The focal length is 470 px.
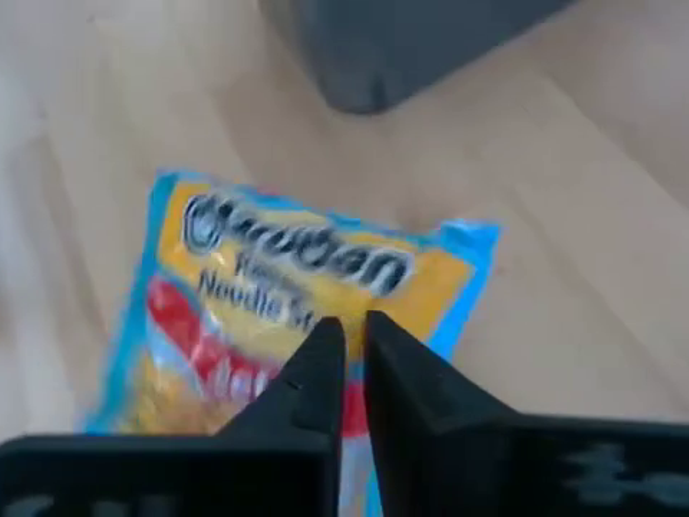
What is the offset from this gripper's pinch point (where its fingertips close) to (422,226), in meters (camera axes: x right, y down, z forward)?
(0.030, -0.032, 0.079)

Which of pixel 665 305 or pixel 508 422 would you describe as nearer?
pixel 508 422

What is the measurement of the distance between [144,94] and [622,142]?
23.4 centimetres

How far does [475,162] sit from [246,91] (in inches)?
4.90

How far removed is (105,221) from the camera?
227mm

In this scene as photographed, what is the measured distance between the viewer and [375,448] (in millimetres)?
93

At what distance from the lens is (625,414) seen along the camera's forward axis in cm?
14.9

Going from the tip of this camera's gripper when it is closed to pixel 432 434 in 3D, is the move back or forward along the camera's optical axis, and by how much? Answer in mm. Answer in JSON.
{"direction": "back", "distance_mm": 46}

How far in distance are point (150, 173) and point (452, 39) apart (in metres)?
0.157

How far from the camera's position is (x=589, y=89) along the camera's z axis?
7.85 inches

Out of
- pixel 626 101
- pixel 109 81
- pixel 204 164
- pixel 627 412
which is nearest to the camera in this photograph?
pixel 627 412

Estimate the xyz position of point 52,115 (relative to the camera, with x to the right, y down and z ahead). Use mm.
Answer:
(-174, -85, 263)

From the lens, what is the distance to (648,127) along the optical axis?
0.185 metres

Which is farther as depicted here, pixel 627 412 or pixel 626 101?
pixel 626 101

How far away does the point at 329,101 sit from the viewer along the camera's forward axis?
22.4cm

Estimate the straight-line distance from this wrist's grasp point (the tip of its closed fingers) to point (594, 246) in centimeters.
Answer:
10.7

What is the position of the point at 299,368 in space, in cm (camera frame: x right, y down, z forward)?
(-0.7, 1.8, 7.6)

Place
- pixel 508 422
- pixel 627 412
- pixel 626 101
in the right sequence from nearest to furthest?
pixel 508 422 < pixel 627 412 < pixel 626 101

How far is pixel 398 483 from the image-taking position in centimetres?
7.9

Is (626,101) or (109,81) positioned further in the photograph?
(109,81)

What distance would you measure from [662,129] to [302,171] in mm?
140

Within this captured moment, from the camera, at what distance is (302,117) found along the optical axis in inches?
8.91

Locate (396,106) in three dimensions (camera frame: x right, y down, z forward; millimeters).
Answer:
(24, -70, 218)

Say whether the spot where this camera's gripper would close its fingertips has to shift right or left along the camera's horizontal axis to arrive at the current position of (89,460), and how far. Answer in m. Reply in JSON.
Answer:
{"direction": "left", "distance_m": 0.020}

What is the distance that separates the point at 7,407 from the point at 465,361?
19.9 centimetres

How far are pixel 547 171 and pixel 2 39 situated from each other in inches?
13.81

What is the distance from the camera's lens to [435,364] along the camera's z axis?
0.079m
